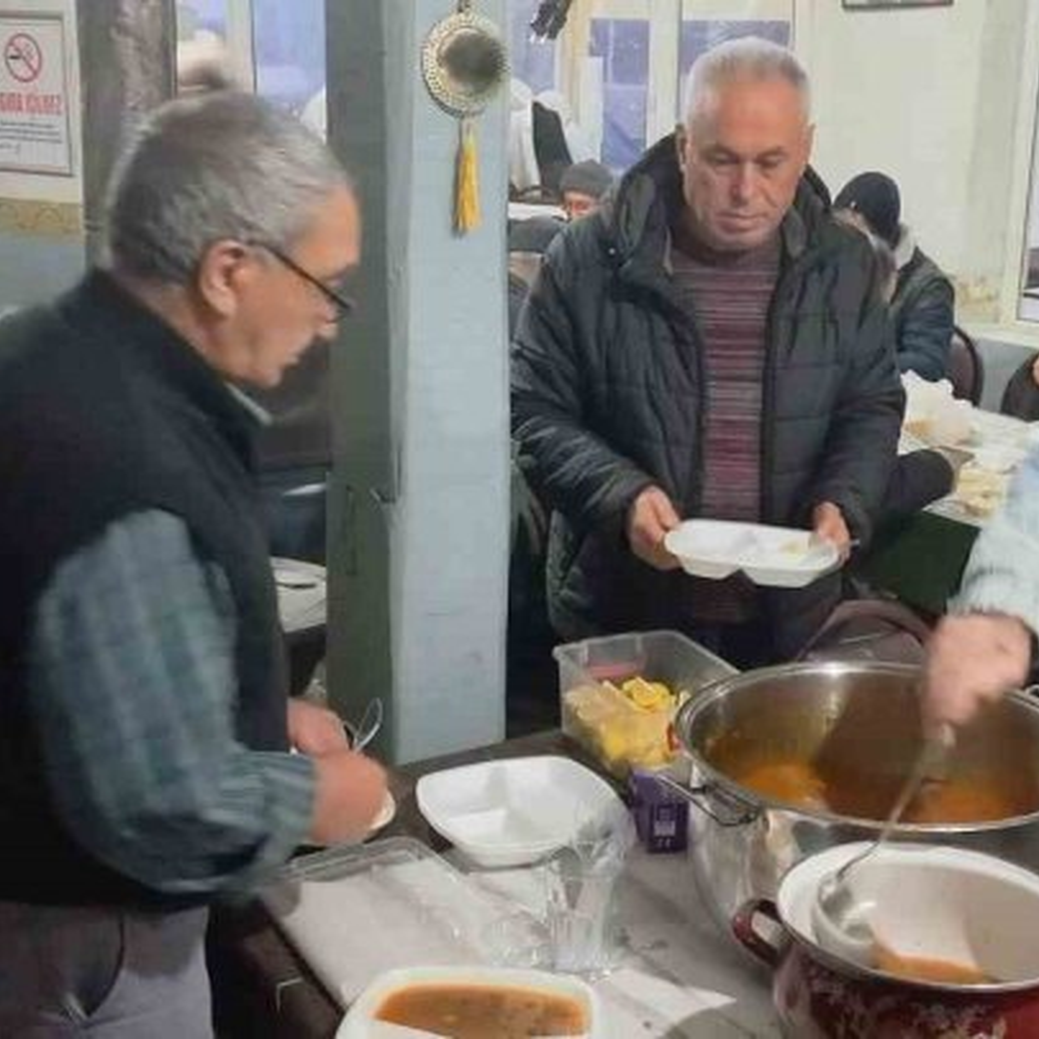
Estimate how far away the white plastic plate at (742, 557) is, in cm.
235.2
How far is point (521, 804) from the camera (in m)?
1.88
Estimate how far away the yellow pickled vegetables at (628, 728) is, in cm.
202.1
